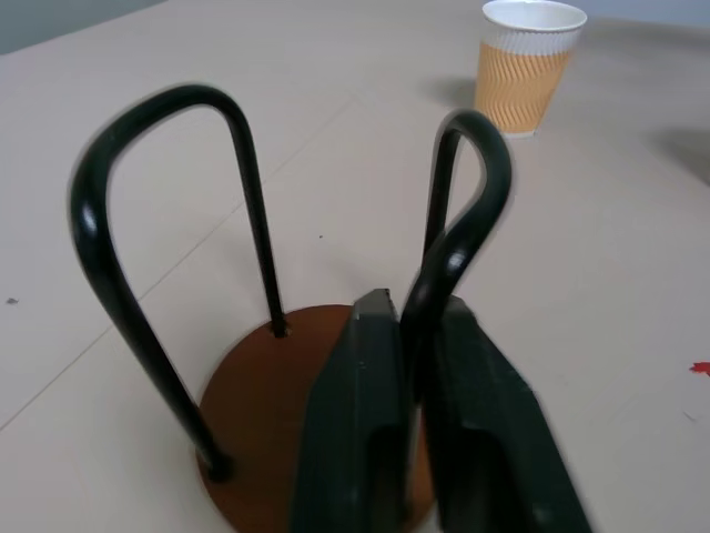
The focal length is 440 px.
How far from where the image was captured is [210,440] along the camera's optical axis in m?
0.127

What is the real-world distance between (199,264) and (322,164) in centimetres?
11.8

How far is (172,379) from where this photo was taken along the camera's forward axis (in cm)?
10.5

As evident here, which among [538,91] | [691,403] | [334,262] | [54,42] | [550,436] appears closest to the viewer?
[550,436]

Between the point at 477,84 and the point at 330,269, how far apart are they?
0.196 m

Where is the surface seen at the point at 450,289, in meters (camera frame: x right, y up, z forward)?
(0.016, -0.003, 0.072)

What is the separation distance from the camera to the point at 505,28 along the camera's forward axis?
0.944 ft

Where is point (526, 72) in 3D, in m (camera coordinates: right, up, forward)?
(0.119, 0.135, 0.301)

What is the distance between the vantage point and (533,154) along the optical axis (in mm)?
321

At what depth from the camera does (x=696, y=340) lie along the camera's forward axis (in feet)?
0.655

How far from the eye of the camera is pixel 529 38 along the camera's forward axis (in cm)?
28.6

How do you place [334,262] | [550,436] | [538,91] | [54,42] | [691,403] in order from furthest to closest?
[54,42] > [538,91] > [334,262] > [691,403] > [550,436]

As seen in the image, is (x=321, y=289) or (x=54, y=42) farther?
(x=54, y=42)

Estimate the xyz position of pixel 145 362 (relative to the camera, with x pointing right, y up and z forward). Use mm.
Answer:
(-46, -21, 96)

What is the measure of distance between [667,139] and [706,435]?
25.2cm

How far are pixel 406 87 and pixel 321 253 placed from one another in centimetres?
22.9

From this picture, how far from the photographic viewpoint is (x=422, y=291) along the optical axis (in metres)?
0.073

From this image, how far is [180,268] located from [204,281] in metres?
0.019

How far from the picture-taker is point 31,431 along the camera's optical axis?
0.598 feet

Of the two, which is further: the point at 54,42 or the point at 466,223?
the point at 54,42

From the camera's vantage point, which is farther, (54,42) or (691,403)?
(54,42)

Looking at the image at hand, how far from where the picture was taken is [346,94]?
0.392 m

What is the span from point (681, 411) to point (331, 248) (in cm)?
17.9
